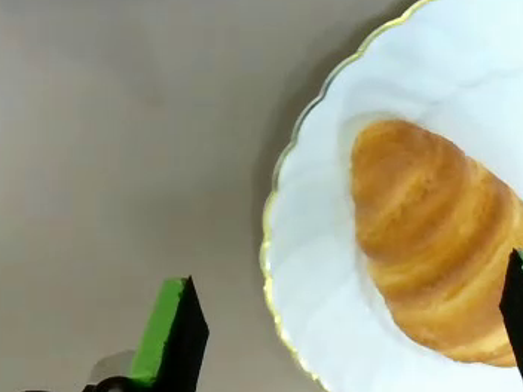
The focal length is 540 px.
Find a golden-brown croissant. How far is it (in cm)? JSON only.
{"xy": [440, 224], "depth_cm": 17.7}
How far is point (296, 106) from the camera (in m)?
0.20
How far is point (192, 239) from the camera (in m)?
0.21
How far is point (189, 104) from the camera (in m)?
0.20
